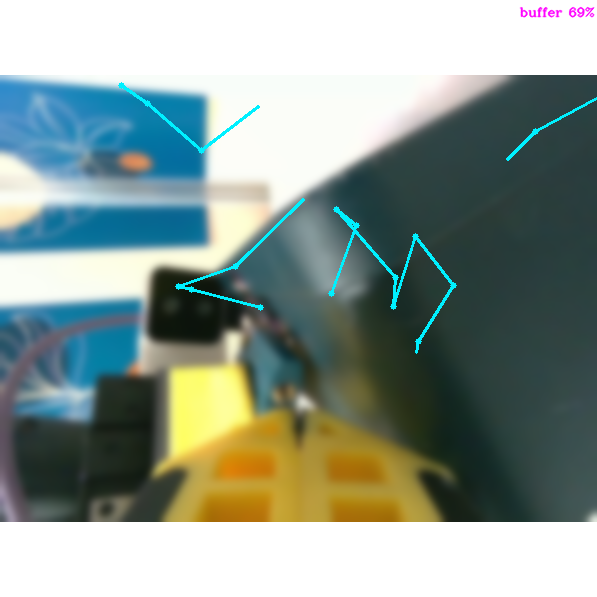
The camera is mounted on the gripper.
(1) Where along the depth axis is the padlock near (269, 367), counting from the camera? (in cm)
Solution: 11.5 centimeters
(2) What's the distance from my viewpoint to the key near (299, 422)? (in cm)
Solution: 8.3 centimeters
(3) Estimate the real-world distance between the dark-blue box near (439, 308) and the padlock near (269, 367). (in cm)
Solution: 6.6 centimeters
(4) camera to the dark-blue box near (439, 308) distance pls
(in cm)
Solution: 6.1 centimeters
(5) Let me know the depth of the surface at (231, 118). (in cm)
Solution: 61.2 centimeters
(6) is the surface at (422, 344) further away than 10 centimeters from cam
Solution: no
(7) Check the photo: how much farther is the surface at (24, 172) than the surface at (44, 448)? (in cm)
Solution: 48.2 centimeters
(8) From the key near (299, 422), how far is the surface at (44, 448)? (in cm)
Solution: 19.5 centimeters
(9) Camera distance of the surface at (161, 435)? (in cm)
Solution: 13.5 centimeters
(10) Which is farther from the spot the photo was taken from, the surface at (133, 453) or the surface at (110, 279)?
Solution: the surface at (110, 279)
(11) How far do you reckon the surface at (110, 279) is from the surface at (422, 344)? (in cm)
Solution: 77.9 centimeters
